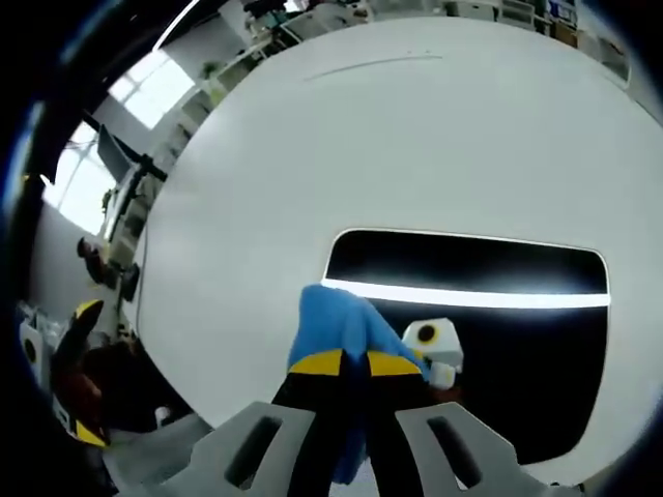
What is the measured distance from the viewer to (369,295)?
0.480 ft

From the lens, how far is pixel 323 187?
0.202 m

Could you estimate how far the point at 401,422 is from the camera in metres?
0.052

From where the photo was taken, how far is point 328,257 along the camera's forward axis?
0.552 feet

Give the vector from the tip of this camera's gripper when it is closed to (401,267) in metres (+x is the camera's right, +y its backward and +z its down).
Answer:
(0.028, -0.017, -0.046)

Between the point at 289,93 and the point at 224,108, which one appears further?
the point at 224,108

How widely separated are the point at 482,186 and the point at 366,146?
120 mm

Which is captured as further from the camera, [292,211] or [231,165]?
[231,165]

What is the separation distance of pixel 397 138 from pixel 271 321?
20.9 cm

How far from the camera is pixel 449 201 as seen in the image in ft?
0.498

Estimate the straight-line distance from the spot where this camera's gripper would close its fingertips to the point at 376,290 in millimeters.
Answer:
37

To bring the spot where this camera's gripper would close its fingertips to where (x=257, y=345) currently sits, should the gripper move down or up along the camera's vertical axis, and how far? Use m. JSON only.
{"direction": "down", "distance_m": 0.024}

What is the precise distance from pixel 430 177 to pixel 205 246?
273mm

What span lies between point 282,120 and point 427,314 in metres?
0.341

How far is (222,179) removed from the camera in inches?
11.67

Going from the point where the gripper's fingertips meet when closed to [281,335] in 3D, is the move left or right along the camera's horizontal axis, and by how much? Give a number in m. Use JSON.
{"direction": "left", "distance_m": 0.061}

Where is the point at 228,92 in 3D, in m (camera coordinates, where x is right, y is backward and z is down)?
(-1.977, -2.598, -2.776)

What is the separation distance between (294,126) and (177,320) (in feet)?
1.046

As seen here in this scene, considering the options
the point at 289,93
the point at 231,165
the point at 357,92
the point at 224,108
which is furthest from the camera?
the point at 224,108

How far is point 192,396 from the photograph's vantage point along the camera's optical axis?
0.570ft

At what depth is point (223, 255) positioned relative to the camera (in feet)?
0.739

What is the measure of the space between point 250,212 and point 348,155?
126 mm

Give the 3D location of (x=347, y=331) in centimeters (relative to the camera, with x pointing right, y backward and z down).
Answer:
(0.2, -11.4, 4.2)

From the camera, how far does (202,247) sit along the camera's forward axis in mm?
250

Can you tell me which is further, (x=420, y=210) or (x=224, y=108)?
(x=224, y=108)

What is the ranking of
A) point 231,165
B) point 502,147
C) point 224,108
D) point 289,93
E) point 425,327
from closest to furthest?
point 425,327 < point 502,147 < point 231,165 < point 289,93 < point 224,108

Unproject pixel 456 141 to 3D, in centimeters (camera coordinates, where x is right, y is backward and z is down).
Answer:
(10.7, -16.8, -10.7)
